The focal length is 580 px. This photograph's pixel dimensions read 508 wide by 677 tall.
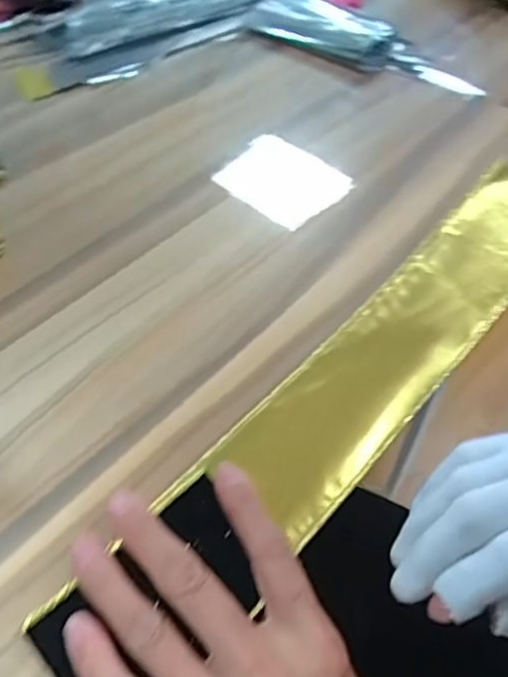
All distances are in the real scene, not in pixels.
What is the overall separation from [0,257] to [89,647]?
235 mm

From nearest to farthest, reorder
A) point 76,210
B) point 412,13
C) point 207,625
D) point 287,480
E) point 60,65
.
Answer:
point 207,625 < point 287,480 < point 76,210 < point 60,65 < point 412,13

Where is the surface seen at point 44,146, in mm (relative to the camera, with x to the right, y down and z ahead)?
(-151, -139, 411)

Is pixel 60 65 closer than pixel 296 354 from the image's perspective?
No

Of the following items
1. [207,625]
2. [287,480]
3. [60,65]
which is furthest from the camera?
[60,65]

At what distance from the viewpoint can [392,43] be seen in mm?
509

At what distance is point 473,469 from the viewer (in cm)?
26.7

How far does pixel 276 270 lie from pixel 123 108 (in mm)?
210

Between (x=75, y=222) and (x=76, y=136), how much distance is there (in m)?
0.086

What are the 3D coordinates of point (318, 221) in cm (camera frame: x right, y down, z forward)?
(4.2, -7.7, 37.2)

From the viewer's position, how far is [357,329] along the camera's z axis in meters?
0.326

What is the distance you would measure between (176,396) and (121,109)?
0.896ft

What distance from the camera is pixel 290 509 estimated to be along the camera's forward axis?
26.6 cm

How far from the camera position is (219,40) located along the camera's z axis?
0.533 meters

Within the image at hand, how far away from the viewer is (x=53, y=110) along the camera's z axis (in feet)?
1.419

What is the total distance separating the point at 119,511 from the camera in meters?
0.250

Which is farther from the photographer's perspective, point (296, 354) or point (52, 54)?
point (52, 54)

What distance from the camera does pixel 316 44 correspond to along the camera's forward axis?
0.509m

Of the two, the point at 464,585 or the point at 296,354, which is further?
the point at 296,354

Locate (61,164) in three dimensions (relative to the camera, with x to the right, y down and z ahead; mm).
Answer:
(-137, -124, 407)

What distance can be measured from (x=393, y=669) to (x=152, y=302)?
0.877ft

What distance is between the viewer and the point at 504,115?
0.477 m

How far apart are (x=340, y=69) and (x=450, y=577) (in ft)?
1.408
